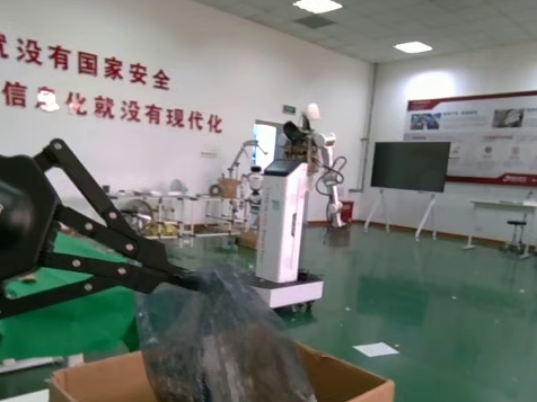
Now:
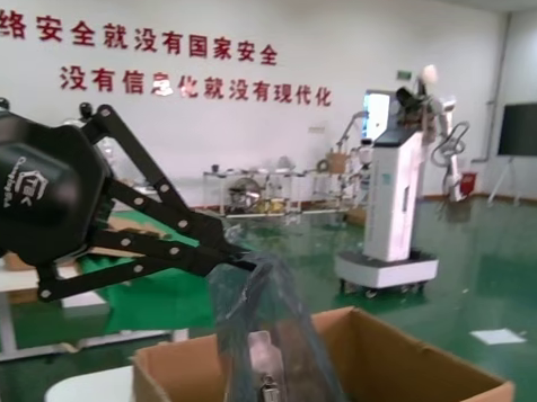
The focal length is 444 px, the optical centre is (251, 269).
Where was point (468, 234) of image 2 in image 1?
[348, 257]
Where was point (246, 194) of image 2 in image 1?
[138, 216]
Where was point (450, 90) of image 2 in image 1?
[330, 127]
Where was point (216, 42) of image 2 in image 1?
[106, 61]
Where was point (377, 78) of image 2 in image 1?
[265, 110]
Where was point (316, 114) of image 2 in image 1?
[208, 140]
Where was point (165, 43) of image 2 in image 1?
[51, 57]
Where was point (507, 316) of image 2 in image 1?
[383, 331]
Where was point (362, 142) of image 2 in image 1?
[252, 169]
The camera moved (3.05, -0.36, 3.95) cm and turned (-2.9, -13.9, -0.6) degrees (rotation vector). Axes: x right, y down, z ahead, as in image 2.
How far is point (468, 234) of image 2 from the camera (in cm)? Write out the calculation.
Same point in image 1: (348, 257)
Lens distortion: small
With the camera's turn undone = (348, 257) rotated by (2.9, 13.9, 0.6) degrees = (470, 234)
Parallax in x = 470 - 468 = 2 px, too small to triangulate
Depth: about 550.2 cm
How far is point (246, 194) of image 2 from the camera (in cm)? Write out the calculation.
Same point in image 1: (138, 216)
Lens distortion: small
With the camera's turn undone = (138, 216) rotated by (2.9, 13.9, 0.6) degrees = (248, 194)
Parallax in x = 248 - 246 = 2 px, too small to triangulate
Depth: about 638.8 cm
